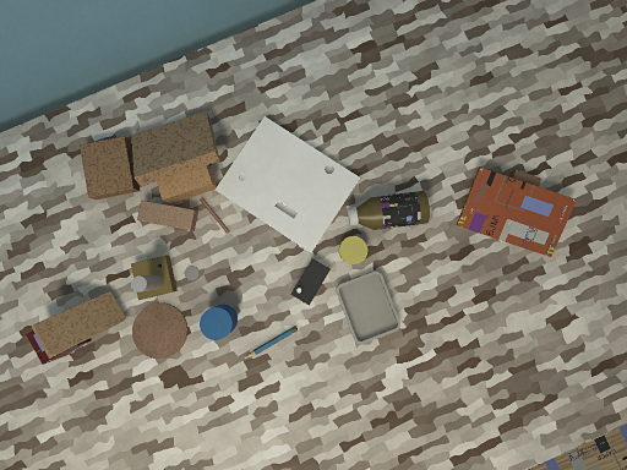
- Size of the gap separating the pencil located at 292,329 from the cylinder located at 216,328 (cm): 4.8 centimetres
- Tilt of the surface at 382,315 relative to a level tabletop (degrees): 0°
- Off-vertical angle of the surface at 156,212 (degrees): 90°
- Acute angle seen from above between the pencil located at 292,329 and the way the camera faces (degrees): 62°
